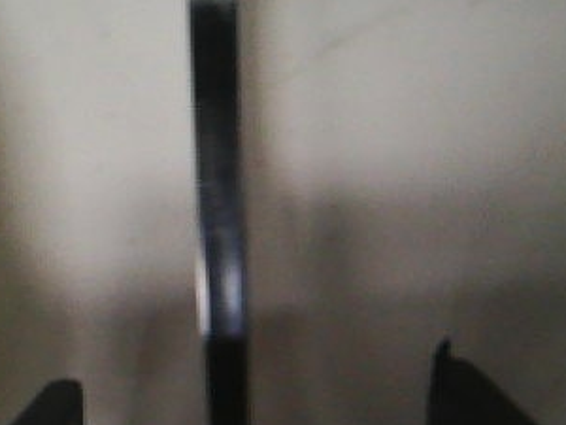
[request] distance from camera to the point at (x=161, y=152)?
[1] 10.7in
[2] 5.0in
[reply] 2
[request] So is the point at (x=563, y=282) further from the camera than 9in, would you say?
[1] No
[2] Yes
[reply] 1
[request] Please verify whether the lens is less than 6.4in from the point at (x=302, y=354).
[1] Yes
[2] No
[reply] 1
